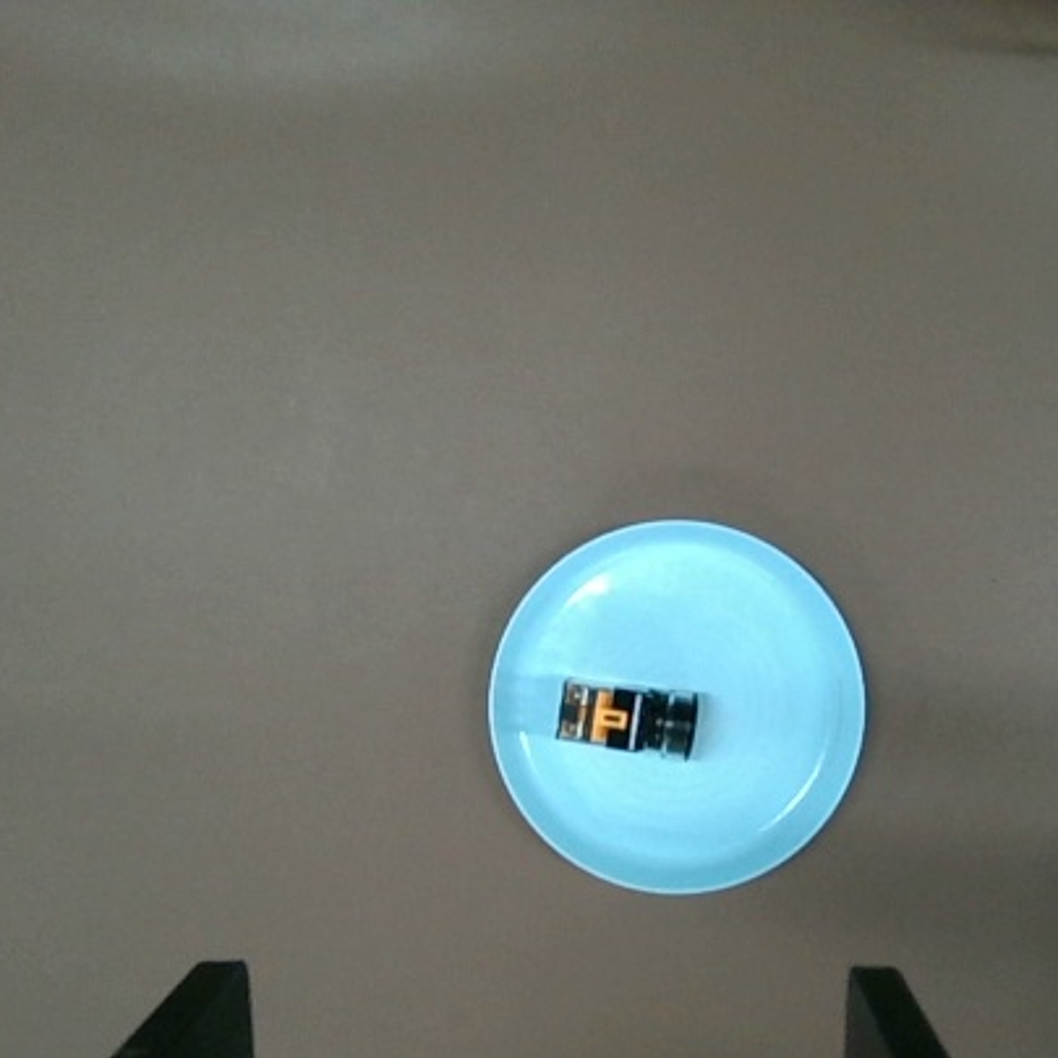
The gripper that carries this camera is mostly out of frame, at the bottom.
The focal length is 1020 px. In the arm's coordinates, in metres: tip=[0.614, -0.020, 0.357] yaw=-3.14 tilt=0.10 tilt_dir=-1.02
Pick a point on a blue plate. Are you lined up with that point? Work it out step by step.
Blue plate: pixel (693, 607)
Going straight down, the gripper lands at: (628, 755)
Offset right in the picture: about 0.035 m
Offset up in the picture: about 0.075 m
Picture right, in the arm's axes = (cos(yaw), sin(yaw)) = (cos(-3.14), sin(-3.14)) = (-1.000, -0.002)
Picture up, in the arm's axes = (-sin(yaw), cos(yaw)) = (0.002, -1.000)
Move = offset right * picture right + offset up * picture up = 0.035 * (-1.000, -0.002) + 0.075 * (0.002, -1.000) = (-0.035, -0.075) m
Goal = tip + move = (0.614, -0.020) + (-0.035, -0.075) = (0.579, -0.095) m
Distance to move = sqrt((-0.035)^2 + (-0.075)^2) = 0.083 m
Lined up (within 0.02 m)? 0.083 >= 0.02, so no
